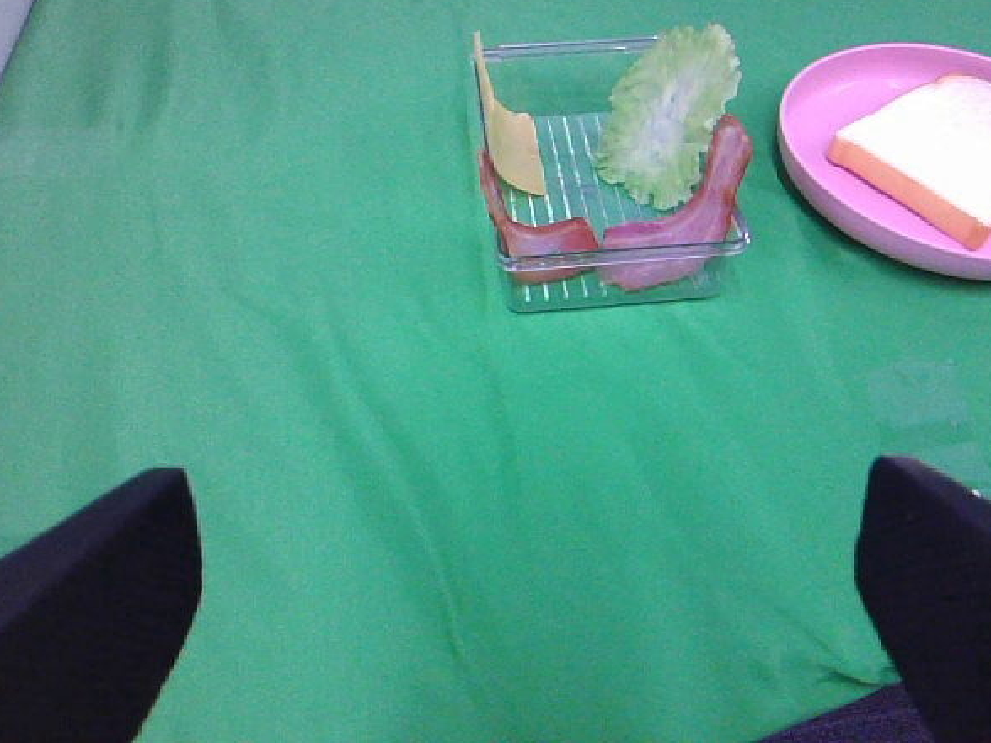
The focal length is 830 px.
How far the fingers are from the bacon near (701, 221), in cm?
38.3

